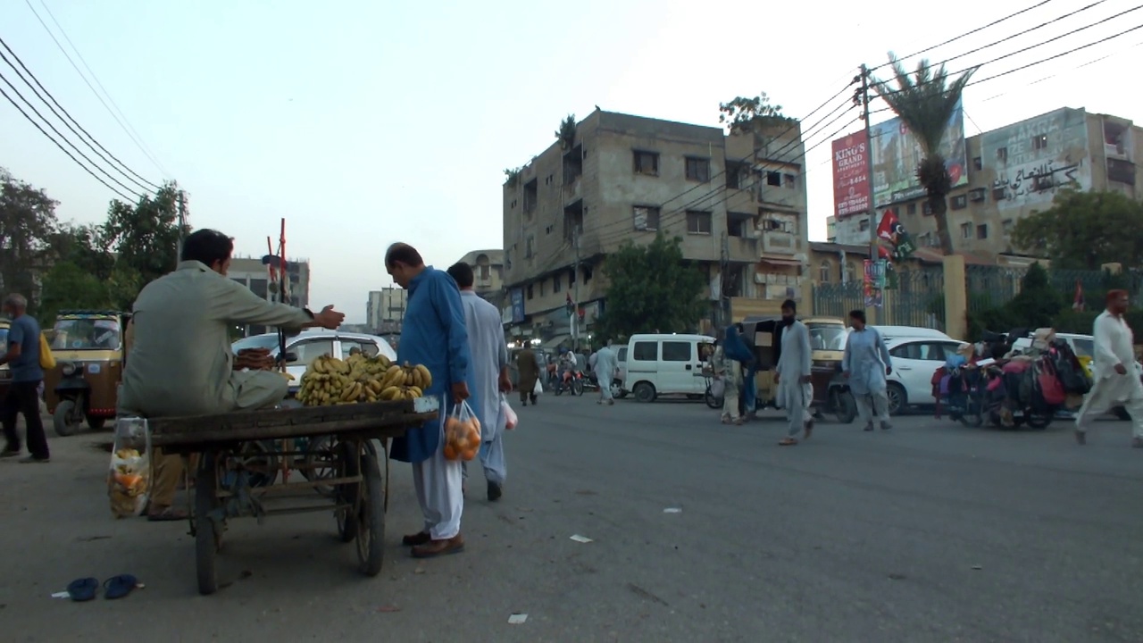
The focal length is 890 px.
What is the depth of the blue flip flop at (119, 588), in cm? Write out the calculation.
Endpoints: (103, 590), (138, 581)
Real size ≈ 18.4 cm
Apparent size = √((138 − 103)² + (590 − 581)²) = 36 px
Depth = focal length × real size ÷ apparent size = 890 × 18.4 ÷ 36 = 454.9 cm
